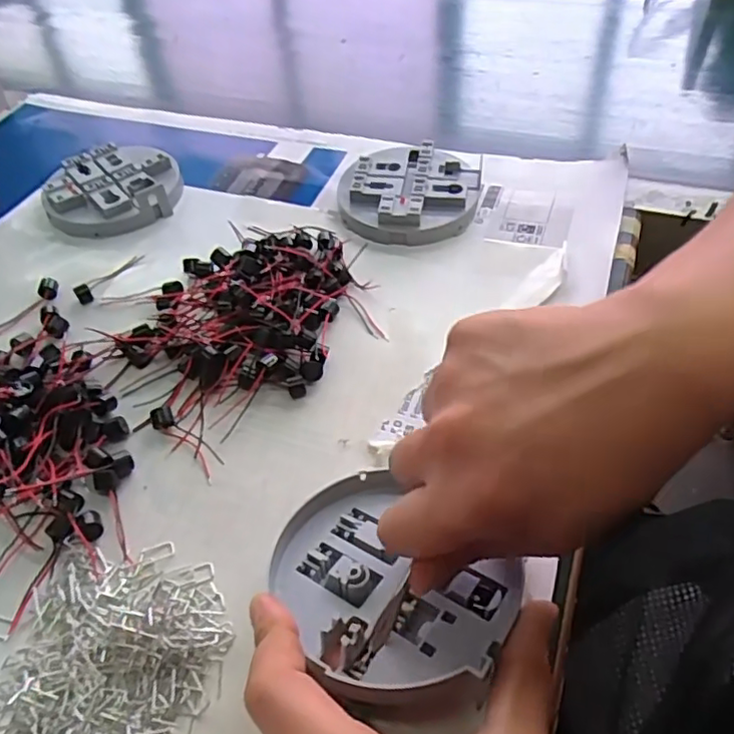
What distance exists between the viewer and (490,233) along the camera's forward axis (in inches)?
17.36

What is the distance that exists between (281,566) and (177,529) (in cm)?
6.7

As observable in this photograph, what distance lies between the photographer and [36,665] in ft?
0.876

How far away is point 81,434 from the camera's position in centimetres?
34.1

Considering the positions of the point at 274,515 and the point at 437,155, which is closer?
the point at 274,515

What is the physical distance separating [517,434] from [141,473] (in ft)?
0.697

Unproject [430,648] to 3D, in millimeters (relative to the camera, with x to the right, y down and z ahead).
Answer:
(25, 109, 241)

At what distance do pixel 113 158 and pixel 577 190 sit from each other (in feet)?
1.196

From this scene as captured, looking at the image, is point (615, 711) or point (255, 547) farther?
point (615, 711)

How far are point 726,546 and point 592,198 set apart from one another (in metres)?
0.263

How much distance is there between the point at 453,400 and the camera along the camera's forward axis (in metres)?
0.222

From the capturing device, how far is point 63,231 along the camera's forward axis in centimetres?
46.7

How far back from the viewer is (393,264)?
1.388ft

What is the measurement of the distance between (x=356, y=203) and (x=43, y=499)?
10.82 inches

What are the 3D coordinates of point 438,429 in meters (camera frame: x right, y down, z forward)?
(0.025, 0.022, 0.221)

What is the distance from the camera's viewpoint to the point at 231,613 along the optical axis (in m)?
0.280

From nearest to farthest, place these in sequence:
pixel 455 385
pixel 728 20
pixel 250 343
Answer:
pixel 455 385 < pixel 250 343 < pixel 728 20

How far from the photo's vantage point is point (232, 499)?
12.60 inches

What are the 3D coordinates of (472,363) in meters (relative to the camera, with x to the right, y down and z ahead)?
(0.038, -0.001, 0.226)

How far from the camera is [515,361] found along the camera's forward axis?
222 mm

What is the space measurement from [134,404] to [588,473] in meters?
0.256

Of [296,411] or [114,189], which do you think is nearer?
[296,411]

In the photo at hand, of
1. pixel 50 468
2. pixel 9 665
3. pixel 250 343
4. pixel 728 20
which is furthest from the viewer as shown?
pixel 728 20
